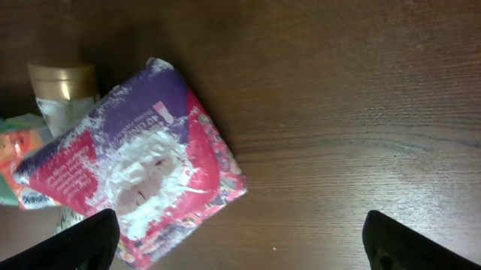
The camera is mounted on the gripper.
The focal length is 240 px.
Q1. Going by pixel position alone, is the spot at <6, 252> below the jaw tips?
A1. yes

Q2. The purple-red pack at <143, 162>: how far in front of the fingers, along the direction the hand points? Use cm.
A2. 8.1

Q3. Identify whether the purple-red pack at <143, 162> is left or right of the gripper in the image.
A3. left

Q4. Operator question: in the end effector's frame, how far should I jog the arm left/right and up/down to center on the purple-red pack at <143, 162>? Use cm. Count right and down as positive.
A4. -7.0, 2.2

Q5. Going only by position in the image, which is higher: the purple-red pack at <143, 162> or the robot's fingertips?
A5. the purple-red pack at <143, 162>

